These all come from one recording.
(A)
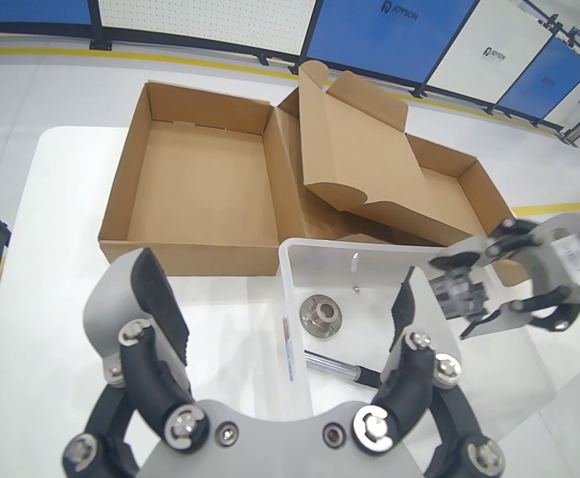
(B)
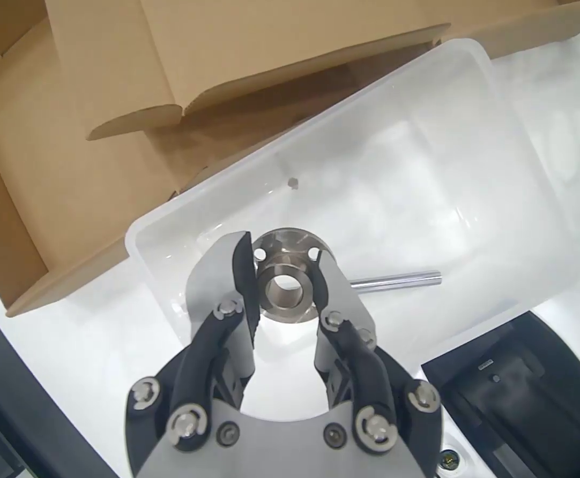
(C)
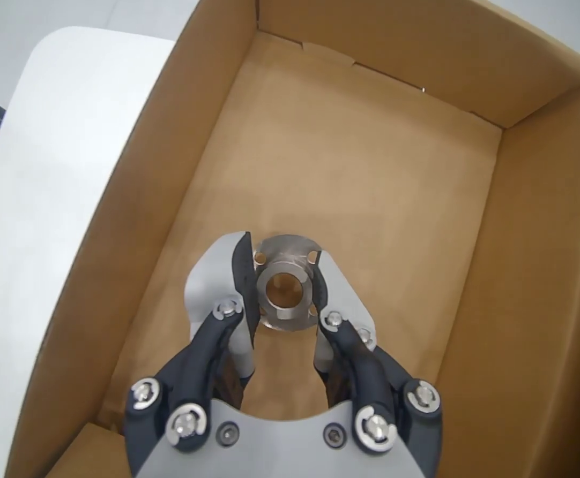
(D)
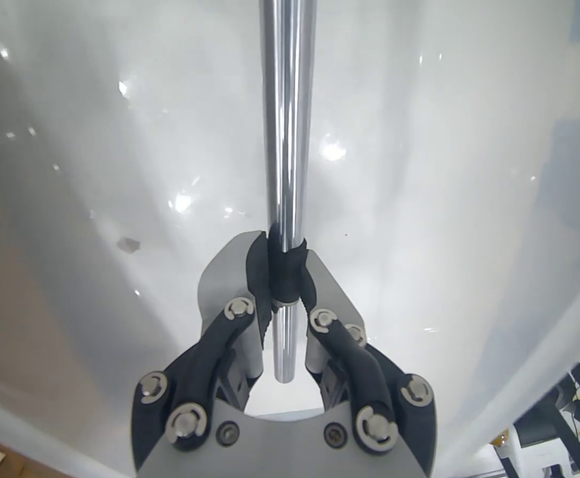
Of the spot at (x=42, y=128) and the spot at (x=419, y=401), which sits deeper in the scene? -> The spot at (x=42, y=128)
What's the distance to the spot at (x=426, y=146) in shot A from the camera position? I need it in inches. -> About 23.7 inches
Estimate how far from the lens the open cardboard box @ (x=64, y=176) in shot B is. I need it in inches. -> About 11.0 inches
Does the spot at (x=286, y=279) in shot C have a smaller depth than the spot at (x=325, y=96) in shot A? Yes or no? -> Yes
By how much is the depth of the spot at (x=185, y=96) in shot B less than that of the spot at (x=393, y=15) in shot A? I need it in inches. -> 70.7 inches
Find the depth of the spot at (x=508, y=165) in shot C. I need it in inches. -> About 7.5 inches
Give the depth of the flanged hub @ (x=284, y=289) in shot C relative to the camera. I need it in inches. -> About 5.8 inches
